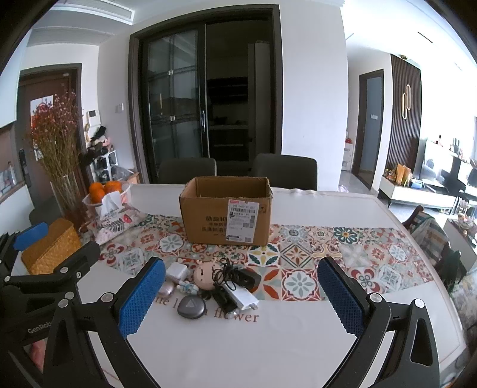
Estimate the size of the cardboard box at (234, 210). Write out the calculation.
Physical size ~ 23.3 cm
Edge pixels: (180, 209), (270, 211)
Apparent size = sqrt((270 - 180)**2 + (211 - 209)**2) = 90 px
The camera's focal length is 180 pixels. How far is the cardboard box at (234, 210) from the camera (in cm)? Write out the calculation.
Distance = focal length * physical size / apparent size = 180 * 23.3 / 90 = 46.6 cm
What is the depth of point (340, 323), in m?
0.283
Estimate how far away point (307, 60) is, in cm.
112.4
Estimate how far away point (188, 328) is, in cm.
29.5
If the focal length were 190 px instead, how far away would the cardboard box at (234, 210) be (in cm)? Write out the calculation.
Distance = focal length * physical size / apparent size = 190 * 23.3 / 90 = 49.2 cm
